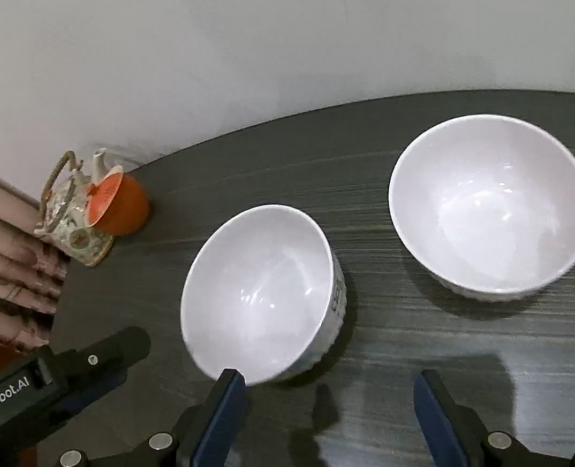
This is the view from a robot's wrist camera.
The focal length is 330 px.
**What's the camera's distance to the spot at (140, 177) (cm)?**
Estimated at 50.6 cm.

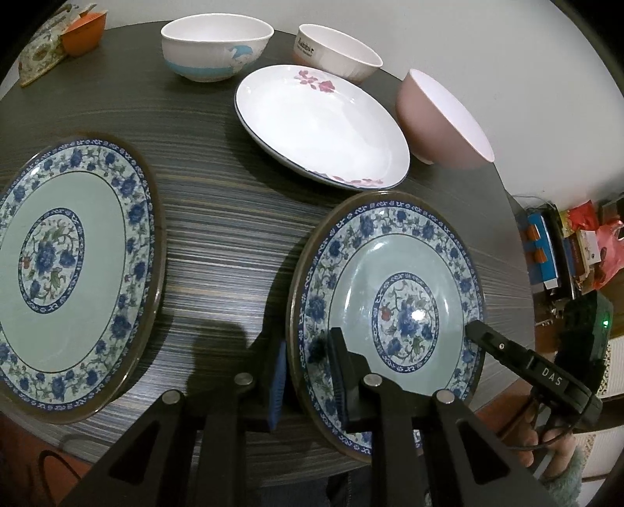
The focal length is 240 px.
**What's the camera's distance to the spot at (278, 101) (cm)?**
Estimated at 18.6 cm.

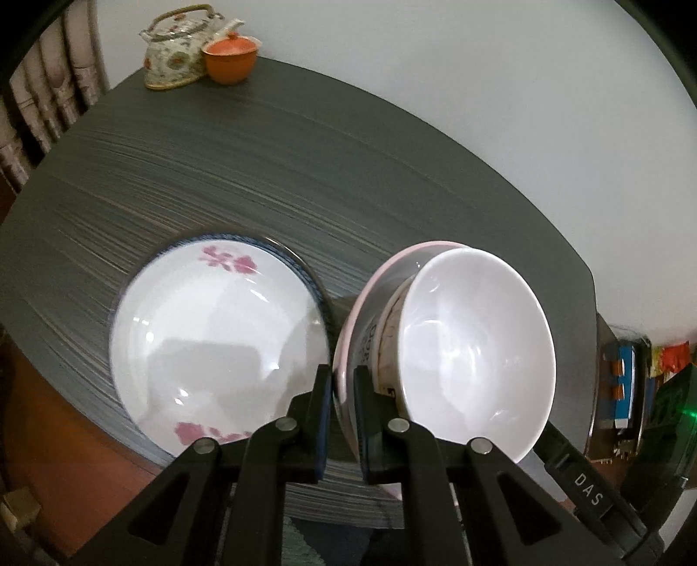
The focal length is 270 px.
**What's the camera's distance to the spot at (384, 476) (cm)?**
Estimated at 6.6 cm.

